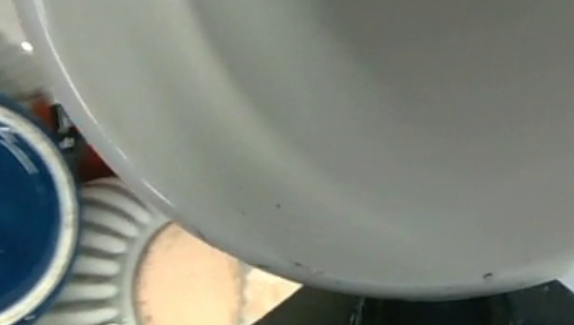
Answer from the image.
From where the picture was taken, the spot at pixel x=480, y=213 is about 9.5 centimetres away.
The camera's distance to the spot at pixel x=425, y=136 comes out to 10.8 centimetres.
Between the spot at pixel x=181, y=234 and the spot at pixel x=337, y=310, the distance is 21.6 centimetres.
